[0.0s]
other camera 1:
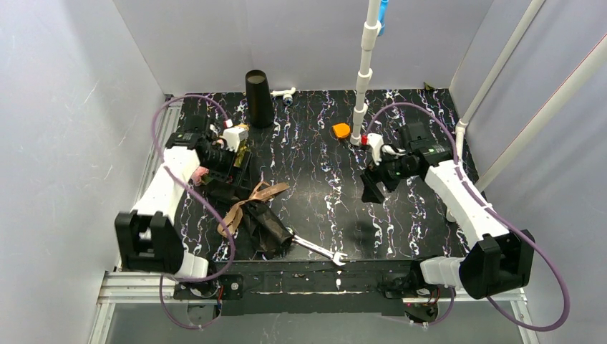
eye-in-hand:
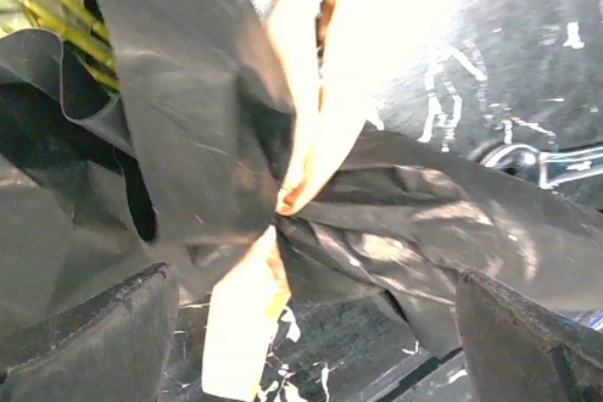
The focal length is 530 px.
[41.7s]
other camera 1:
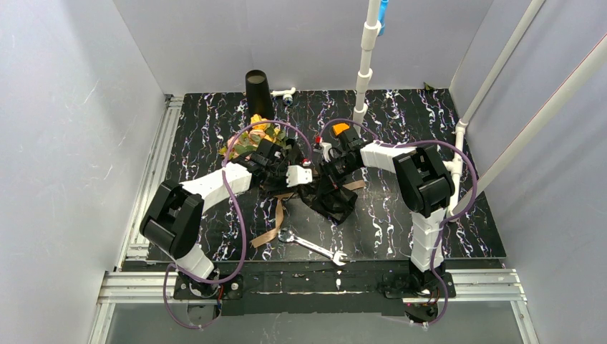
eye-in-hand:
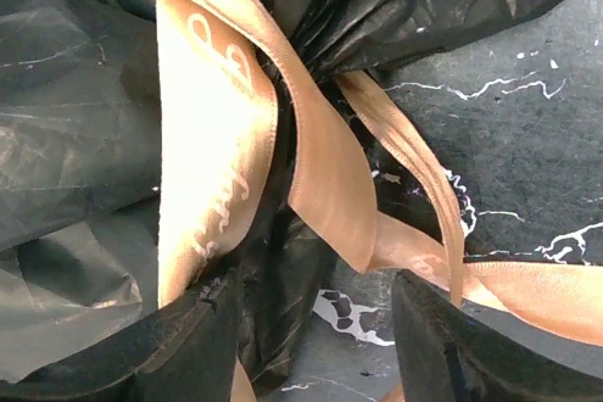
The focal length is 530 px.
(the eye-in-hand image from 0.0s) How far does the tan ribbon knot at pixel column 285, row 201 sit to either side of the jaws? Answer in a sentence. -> In the left-right direction, the tan ribbon knot at pixel column 285, row 201 is displaced from the claw by 1.3 cm left.
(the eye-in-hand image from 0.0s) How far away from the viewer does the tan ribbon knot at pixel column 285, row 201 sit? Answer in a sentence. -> The depth of the tan ribbon knot at pixel column 285, row 201 is 22.3 cm.
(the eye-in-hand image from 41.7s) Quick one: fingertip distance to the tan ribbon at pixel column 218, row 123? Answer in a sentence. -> The tan ribbon at pixel column 218, row 123 is located 5.9 cm from the end effector's fingertips.
